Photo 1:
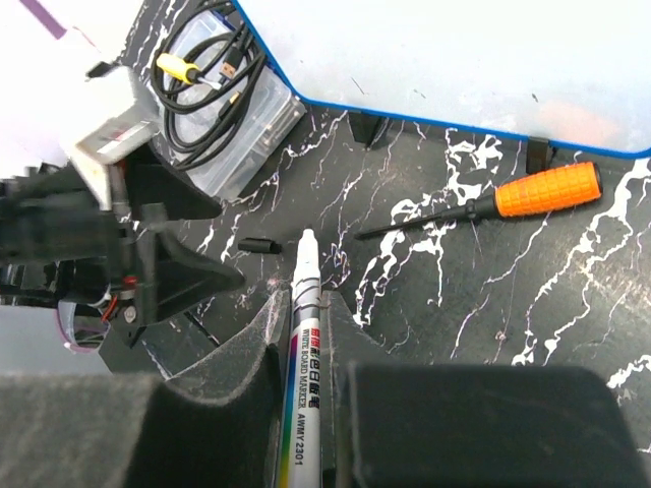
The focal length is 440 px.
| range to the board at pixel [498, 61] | 0.256m |
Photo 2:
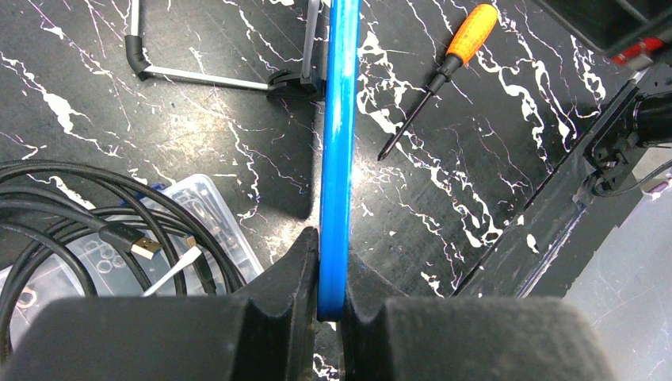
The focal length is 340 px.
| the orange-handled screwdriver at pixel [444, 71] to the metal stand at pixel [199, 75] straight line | 0.216m |
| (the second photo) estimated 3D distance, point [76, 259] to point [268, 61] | 0.194m |
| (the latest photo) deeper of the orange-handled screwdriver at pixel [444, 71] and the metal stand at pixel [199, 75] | The orange-handled screwdriver |
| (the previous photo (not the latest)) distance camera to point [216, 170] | 0.436m |
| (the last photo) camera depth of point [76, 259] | 0.188m |
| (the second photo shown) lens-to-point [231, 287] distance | 0.217m |
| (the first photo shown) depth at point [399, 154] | 0.377m |
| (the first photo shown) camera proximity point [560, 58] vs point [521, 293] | Point [560, 58] |
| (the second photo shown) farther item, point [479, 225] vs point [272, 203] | Point [479, 225] |
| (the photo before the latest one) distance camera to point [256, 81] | 0.412m |
